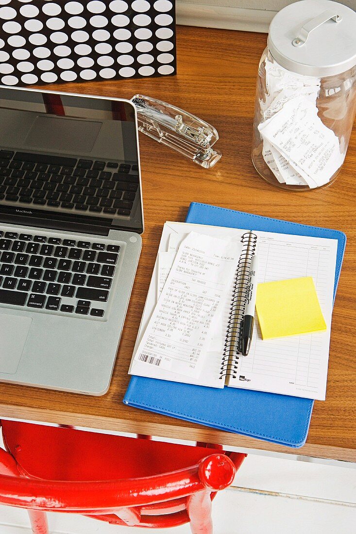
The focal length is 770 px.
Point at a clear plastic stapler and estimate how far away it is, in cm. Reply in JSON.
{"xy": [178, 129], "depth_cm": 113.8}
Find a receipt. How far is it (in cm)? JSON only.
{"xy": [189, 305], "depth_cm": 100.8}
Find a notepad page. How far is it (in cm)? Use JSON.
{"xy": [296, 350], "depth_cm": 96.9}
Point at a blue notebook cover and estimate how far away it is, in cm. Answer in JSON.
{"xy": [237, 401], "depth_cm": 94.6}
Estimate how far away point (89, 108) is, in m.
0.96
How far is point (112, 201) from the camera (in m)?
1.05
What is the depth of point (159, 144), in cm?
115.7
